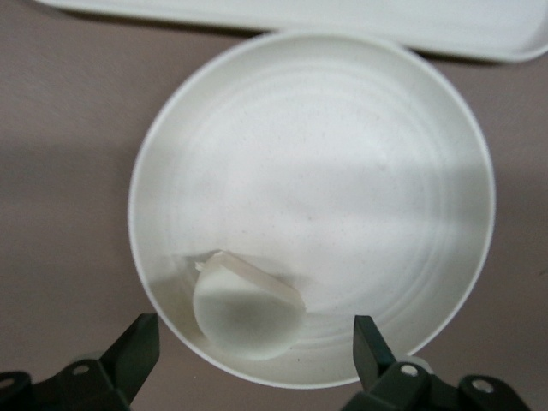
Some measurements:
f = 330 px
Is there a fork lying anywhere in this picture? No, there is no fork in view.
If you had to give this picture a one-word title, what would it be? Tableware
Depth estimate for the point located at x=246, y=313, please. I need it in centimeters. Approximately 18.9 centimetres.
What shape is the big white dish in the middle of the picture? The big white dish is round.
Give me the direct distance from the point located at x=246, y=313 to the plate located at x=342, y=172. I need it in centimeters. Approximately 9.9 centimetres.
